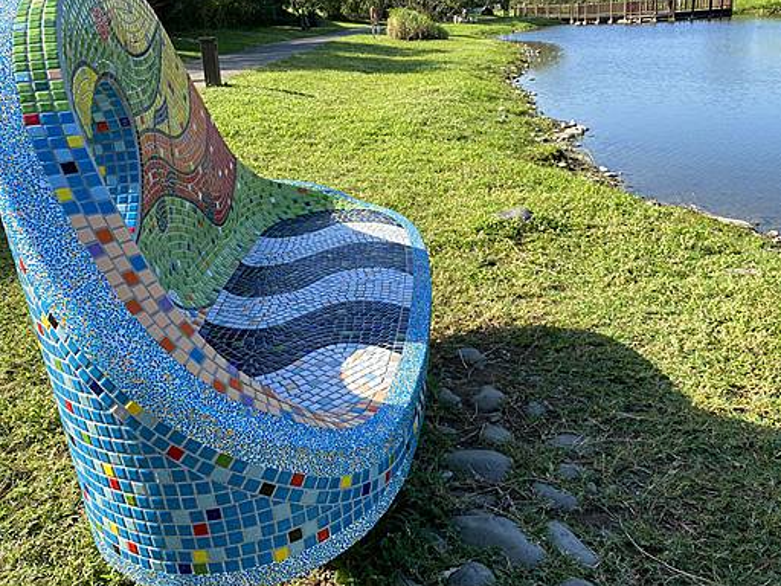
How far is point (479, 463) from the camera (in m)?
2.865
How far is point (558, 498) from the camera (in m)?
2.676
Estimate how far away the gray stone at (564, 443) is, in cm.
302.5
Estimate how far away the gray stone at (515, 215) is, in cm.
566.2
